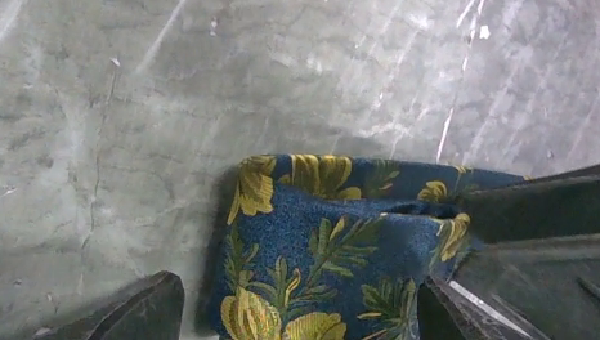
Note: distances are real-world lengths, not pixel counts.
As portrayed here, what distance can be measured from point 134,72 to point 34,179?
3.5cm

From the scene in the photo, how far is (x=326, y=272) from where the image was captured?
137mm

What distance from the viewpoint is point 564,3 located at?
298 millimetres

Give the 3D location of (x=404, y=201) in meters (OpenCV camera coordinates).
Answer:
(0.041, 0.012, 0.213)

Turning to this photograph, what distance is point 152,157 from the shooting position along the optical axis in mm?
147

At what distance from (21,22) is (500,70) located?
210 mm

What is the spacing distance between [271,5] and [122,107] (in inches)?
2.12

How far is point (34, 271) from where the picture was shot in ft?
0.43

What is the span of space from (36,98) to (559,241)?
144mm

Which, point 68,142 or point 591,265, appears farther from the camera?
point 591,265

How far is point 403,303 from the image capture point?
0.492 feet

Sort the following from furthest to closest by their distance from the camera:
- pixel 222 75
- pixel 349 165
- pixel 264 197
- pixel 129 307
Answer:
pixel 349 165, pixel 222 75, pixel 264 197, pixel 129 307

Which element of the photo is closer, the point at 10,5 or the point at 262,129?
the point at 10,5

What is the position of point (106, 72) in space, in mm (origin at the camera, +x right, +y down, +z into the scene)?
(-46, -23, 135)

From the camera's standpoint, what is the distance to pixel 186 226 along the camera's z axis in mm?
158

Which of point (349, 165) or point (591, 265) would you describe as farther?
point (349, 165)

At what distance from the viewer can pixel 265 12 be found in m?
0.16

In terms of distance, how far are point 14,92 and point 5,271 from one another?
0.04 metres

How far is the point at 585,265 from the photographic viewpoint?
0.512 ft

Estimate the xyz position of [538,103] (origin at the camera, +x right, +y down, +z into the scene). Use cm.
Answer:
(13.0, -3.6, 30.1)

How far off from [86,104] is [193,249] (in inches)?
1.99

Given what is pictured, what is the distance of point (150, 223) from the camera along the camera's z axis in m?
0.15

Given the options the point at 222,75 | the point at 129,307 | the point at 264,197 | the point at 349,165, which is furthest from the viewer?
the point at 349,165
